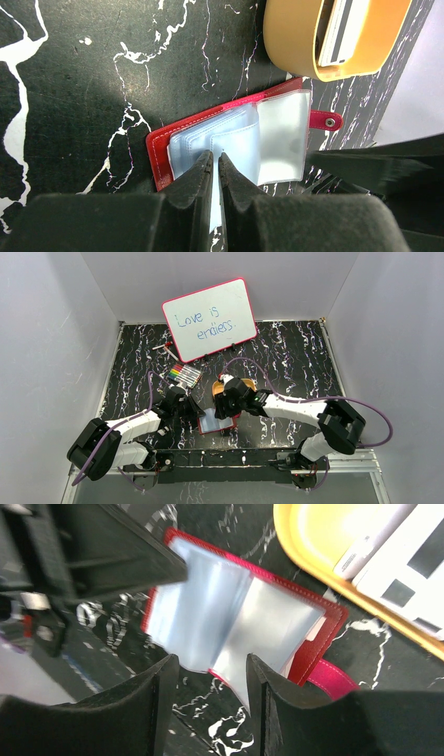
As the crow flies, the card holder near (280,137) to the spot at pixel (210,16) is 4.7 in.
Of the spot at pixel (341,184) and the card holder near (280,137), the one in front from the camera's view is the card holder near (280,137).
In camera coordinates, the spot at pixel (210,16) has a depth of 5.0 in.
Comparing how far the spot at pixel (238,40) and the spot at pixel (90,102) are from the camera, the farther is the spot at pixel (238,40).
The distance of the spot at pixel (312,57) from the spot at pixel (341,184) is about 16.2 in.
